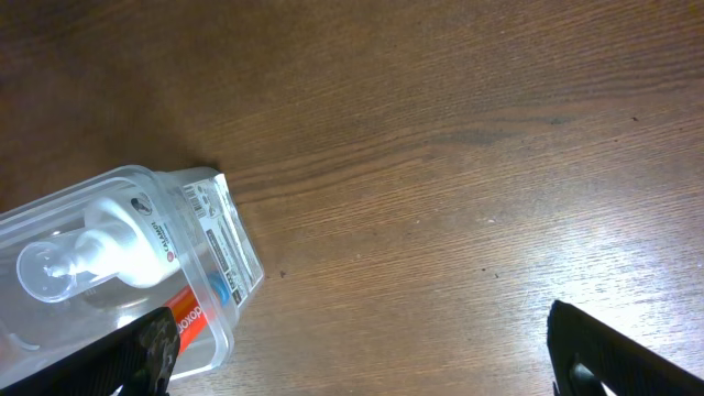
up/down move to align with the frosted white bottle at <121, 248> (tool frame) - down: 1.4 in
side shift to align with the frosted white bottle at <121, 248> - left: 4.9 in
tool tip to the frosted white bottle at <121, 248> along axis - 3.6 in
